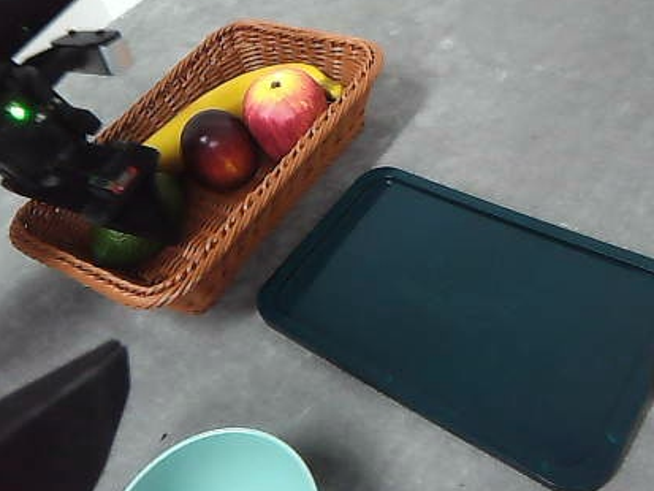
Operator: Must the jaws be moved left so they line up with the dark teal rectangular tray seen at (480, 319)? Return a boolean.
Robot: false
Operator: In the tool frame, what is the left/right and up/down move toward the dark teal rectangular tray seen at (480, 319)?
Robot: right: 6.0 centimetres and down: 18.1 centimetres
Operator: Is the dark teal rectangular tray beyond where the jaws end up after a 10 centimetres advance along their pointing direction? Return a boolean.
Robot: true
